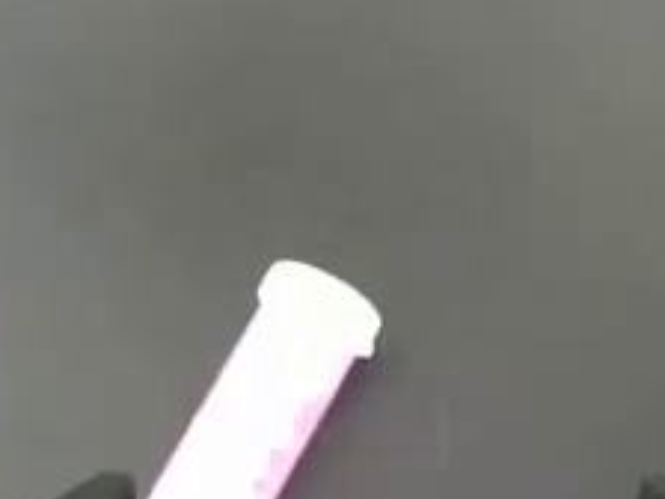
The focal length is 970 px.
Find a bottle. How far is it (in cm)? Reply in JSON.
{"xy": [268, 414], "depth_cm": 19.3}
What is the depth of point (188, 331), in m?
0.220
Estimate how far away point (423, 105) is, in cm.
23.8
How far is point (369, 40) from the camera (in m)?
0.247
